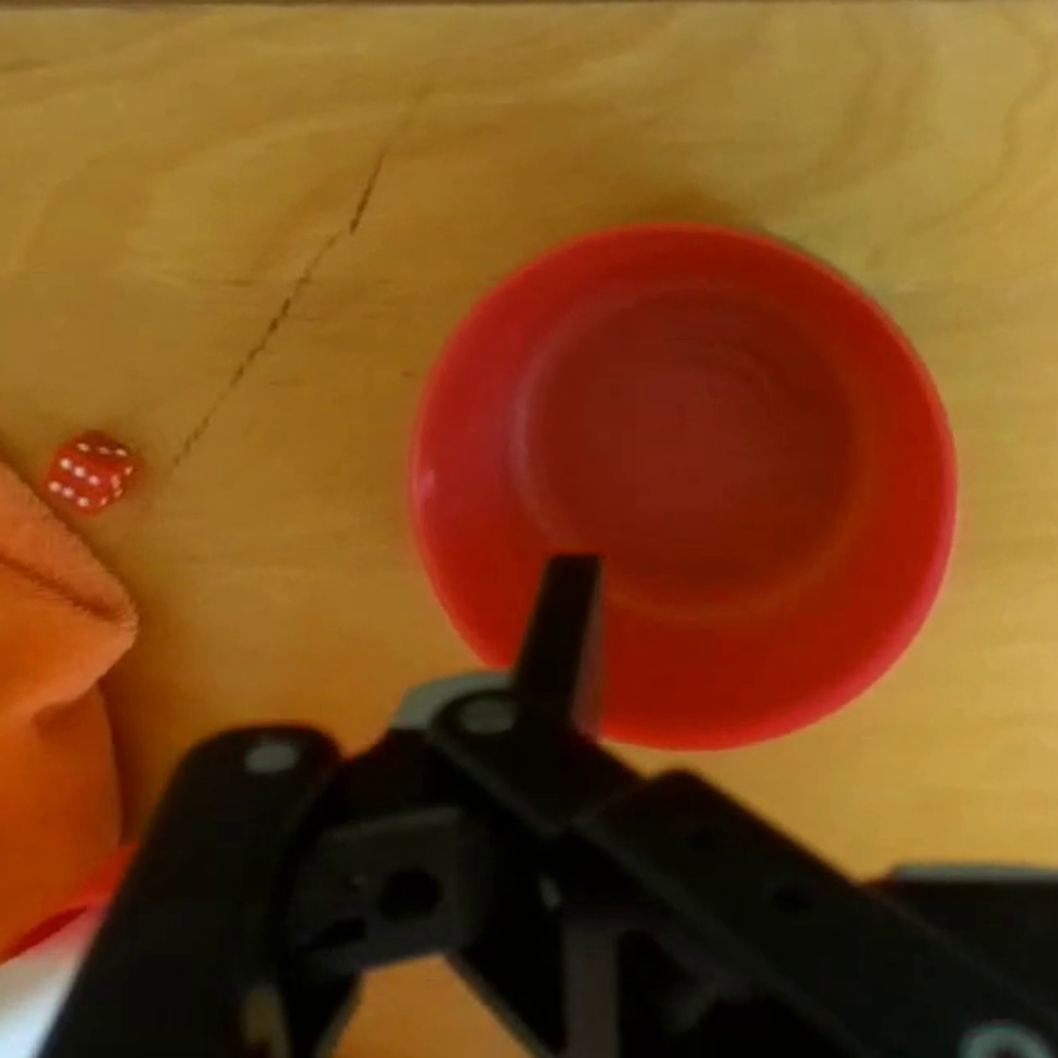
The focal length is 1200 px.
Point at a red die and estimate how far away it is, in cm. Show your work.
Location: (92, 471)
Edge pixels: (64, 511), (113, 436)
Apparent span = √((113 - 64)² + (511 - 436)²) = 90 px
True span ≈ 2.3 cm
Distance from the camera = focal length × true span / apparent span = 1200 × 2.3 / 90 = 30.7 cm
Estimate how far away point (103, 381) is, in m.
0.32
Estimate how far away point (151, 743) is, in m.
0.35
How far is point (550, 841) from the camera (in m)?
0.10
